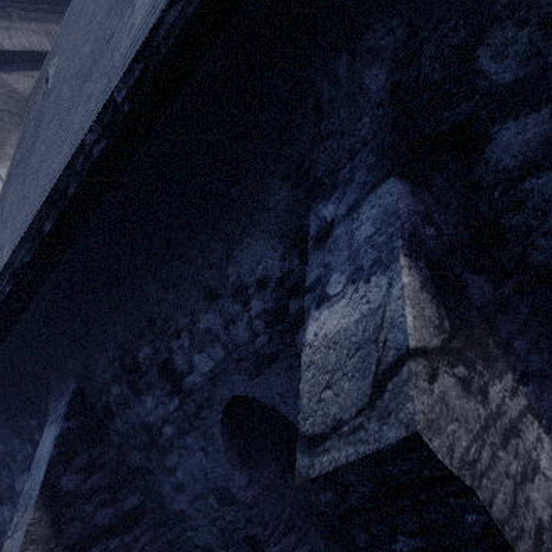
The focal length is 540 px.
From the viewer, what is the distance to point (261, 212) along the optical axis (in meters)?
3.44

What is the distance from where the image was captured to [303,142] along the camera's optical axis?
304 cm

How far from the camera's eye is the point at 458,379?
1998 millimetres

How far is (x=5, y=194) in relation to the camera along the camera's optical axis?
970 cm

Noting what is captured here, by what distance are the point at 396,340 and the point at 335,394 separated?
1.21 feet

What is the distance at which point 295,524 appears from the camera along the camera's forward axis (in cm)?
470

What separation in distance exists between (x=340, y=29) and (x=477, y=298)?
152 centimetres

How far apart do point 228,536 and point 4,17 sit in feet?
39.8

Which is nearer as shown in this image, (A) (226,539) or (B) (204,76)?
(B) (204,76)

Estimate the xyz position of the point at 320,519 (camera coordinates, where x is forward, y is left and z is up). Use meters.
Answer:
(4.69, -0.40, -1.88)

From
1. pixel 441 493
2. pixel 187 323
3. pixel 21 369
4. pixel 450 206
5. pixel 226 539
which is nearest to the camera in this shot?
pixel 441 493

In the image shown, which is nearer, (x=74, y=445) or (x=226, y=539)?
(x=226, y=539)

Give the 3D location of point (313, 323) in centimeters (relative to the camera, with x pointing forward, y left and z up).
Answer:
(257, -19, -20)

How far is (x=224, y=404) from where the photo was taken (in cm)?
435

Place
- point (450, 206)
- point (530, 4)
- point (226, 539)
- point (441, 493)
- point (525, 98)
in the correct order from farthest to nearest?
point (226, 539) > point (450, 206) > point (525, 98) > point (530, 4) > point (441, 493)

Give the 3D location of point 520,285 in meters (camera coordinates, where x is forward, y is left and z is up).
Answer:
(2.51, -1.18, -0.04)

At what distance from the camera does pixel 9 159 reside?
1119 cm

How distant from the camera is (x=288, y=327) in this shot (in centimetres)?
363

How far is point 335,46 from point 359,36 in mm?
155

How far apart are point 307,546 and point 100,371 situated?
2.35 m

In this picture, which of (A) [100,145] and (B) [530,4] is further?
(A) [100,145]

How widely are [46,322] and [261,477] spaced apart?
2.65m

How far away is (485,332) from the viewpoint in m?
2.24
